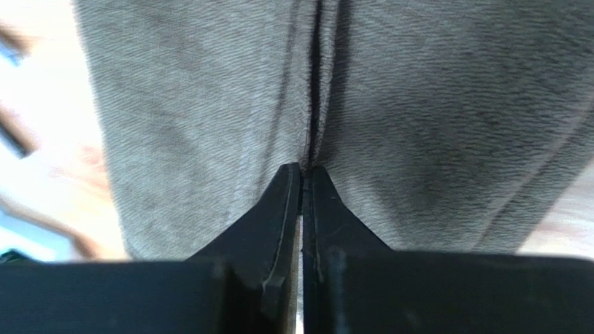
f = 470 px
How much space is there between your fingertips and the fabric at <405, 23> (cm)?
6 cm
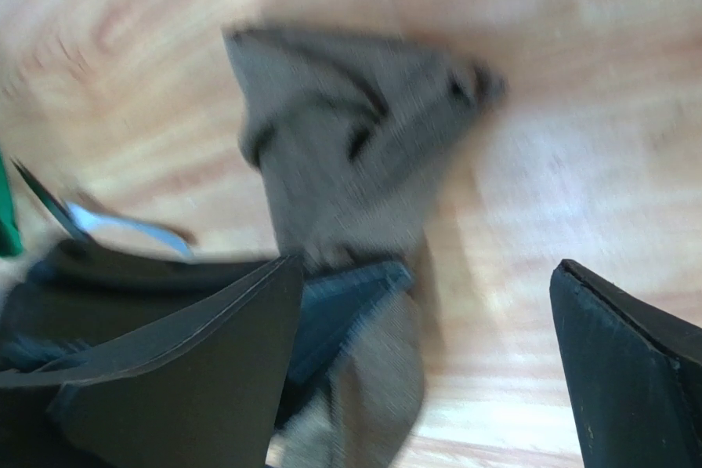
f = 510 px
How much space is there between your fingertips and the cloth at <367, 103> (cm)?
8 cm
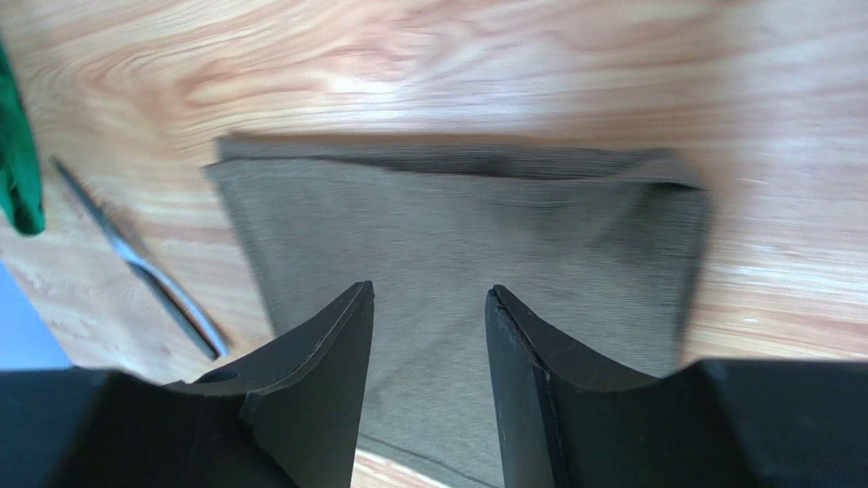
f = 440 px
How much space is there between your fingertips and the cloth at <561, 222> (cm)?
6 cm
